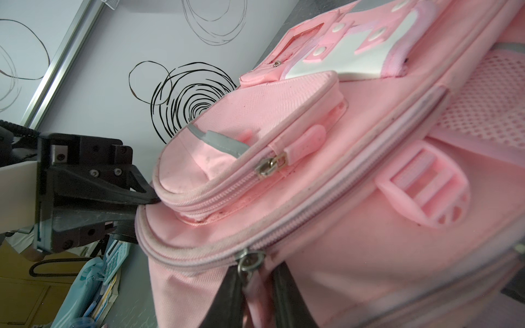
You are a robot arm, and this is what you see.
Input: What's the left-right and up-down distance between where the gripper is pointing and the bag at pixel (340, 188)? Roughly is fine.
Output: right by 0.04 m and up by 0.04 m
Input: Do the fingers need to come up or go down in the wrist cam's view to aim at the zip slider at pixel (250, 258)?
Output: up
